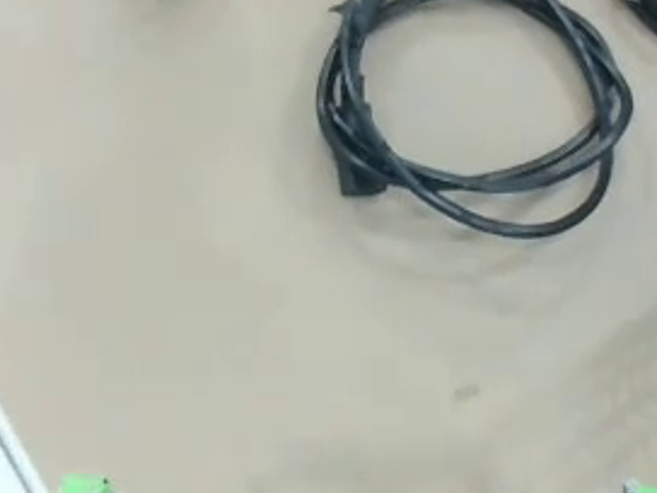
1. Find the depth of pixel [51, 392]. (in centimeters) Use a full sentence.
In camera coordinates, pixel [51, 392] has a depth of 40.4 centimeters.
2. Distance between pixel [51, 392] and pixel [283, 445] please
(in centimeters) Tell me briefly.
Straight-line distance, pixel [51, 392] to pixel [283, 445]: 11.4 centimeters.
3. How far is pixel [375, 293] from where the picture was taken, in centimeters? Use a full sentence.
The camera depth at pixel [375, 293] is 41.3 centimeters.
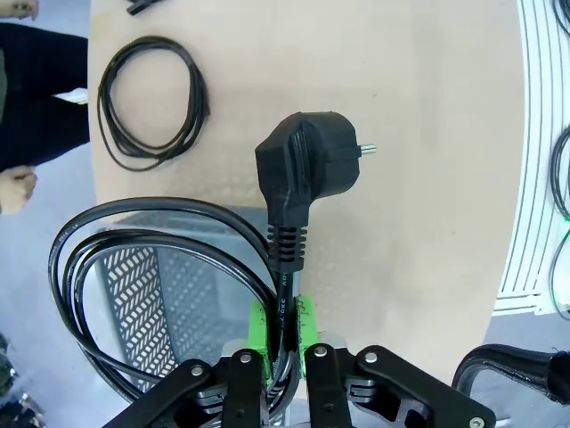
4. Find the depth of pixel [171, 74]. (in centimeters) Use a full sentence.
In camera coordinates, pixel [171, 74] has a depth of 36.1 centimeters.
5. Distance between pixel [171, 74] and pixel [36, 251] please
(in centimeters) Tell me briefly.
Straight-line distance, pixel [171, 74] to pixel [36, 251]: 186.5 centimeters.
6. How far is pixel [51, 308] from where the picture was taken, in centimeters? Use a full sentence.
The camera depth at pixel [51, 308] is 168.0 centimeters.
